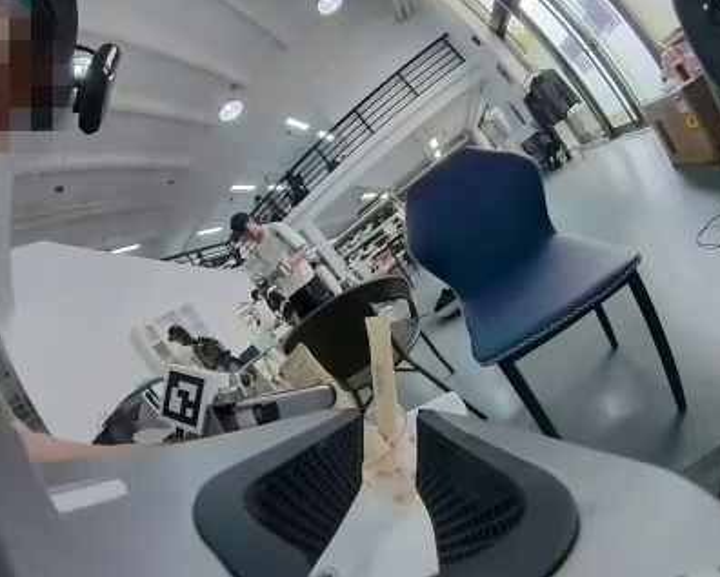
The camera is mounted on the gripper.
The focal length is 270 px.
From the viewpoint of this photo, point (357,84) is 5.28 meters away.
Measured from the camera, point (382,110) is 5.36 meters away.
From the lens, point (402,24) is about 4.49 meters away.
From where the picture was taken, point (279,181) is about 6.50 meters away.
